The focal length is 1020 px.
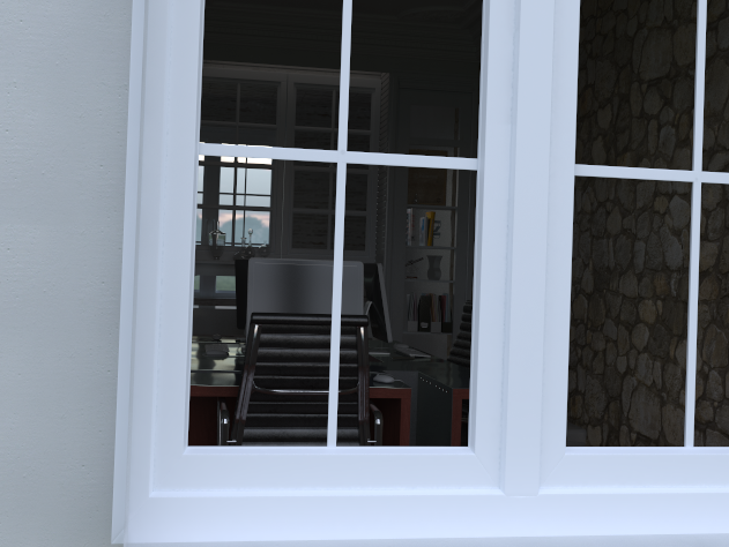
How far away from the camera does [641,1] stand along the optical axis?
4892 millimetres

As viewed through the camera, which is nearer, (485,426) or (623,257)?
(485,426)

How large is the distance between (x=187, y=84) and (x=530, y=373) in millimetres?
849

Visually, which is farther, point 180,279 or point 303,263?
point 303,263

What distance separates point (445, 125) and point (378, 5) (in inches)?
80.6

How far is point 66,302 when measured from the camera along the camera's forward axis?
1.97 meters

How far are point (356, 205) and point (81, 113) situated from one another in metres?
6.03

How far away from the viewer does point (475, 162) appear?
2.00 meters

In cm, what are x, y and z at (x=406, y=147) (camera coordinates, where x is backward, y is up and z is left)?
(-766, 95, -31)

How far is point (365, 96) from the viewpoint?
7974 mm

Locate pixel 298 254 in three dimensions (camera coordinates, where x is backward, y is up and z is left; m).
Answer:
(-7.90, 0.15, 0.51)

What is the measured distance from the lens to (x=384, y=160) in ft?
6.45

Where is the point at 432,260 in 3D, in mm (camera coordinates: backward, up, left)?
(-7818, 102, -523)

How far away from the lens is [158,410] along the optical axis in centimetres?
188

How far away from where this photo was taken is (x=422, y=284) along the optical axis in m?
9.57

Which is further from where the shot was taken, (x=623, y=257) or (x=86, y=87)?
(x=623, y=257)

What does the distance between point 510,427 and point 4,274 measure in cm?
101

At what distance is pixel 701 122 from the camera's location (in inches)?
81.6

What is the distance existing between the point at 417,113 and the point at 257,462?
8374mm

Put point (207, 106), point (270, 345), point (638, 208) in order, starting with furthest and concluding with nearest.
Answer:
1. point (207, 106)
2. point (638, 208)
3. point (270, 345)

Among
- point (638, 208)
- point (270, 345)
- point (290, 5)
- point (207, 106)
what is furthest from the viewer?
point (207, 106)

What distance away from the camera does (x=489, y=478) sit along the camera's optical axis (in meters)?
1.98

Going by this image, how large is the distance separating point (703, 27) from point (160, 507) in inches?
56.1
